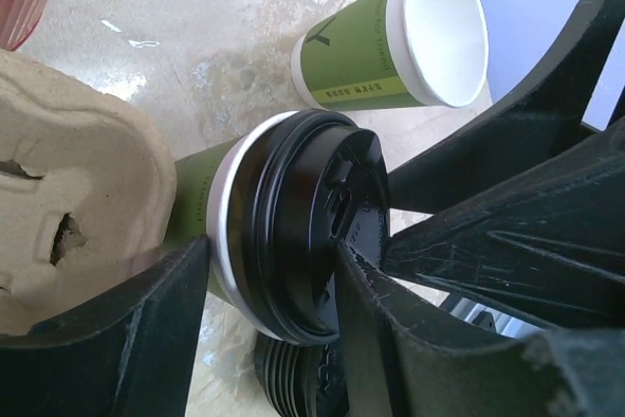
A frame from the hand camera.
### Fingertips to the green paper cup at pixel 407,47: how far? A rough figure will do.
Roughly 13 centimetres.

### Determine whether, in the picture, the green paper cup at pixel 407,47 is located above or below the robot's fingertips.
Above.

